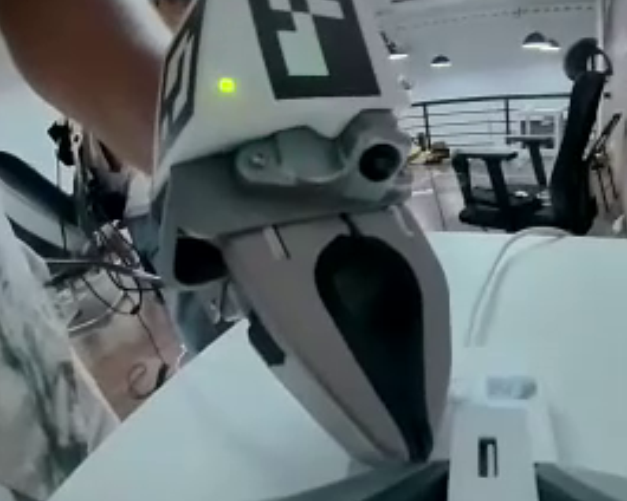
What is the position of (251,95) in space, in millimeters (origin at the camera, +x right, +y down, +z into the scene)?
(-24, -53, 130)

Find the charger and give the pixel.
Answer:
(493, 447)

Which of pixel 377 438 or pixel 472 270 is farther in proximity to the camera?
pixel 472 270

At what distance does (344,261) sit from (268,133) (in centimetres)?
5.7

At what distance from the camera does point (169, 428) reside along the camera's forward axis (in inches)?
9.17

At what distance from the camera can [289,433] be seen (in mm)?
196

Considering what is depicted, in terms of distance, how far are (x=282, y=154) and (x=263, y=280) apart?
5.0 centimetres

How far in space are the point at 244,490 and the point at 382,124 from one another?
0.18 meters

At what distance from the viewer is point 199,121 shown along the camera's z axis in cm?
12.6

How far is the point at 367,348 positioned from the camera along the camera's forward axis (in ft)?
0.42

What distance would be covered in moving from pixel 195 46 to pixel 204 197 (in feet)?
0.17

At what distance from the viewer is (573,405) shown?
139mm

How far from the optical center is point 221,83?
12.6 centimetres

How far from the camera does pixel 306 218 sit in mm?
144

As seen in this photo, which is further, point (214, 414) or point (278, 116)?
point (214, 414)

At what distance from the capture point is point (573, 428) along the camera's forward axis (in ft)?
0.42

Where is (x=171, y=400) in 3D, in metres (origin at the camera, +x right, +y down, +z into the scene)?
(-0.106, 0.100, 0.260)

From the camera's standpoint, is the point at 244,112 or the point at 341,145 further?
the point at 341,145
